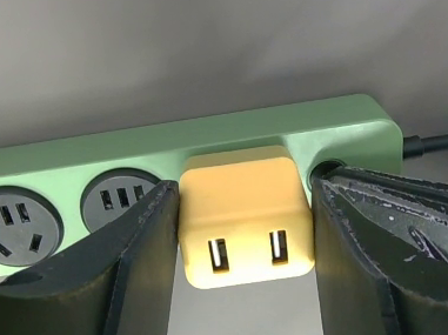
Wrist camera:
If the two objects switched spots, which would shift right in the camera's view, the strip or the small yellow cube located at (246,233)?
the strip
If I tell a helper to swap the small yellow cube located at (246,233) with the strip, in which direction would they carry the strip across the image, right or left?
right
